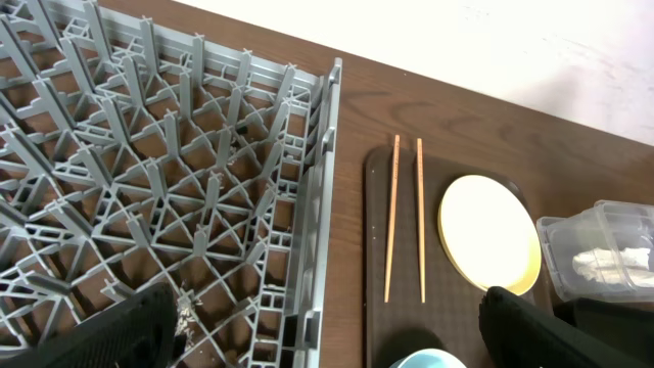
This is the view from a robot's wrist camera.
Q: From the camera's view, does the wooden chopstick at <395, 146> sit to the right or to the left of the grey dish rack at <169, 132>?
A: right
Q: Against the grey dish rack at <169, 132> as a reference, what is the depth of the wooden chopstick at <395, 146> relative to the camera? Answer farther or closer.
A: farther
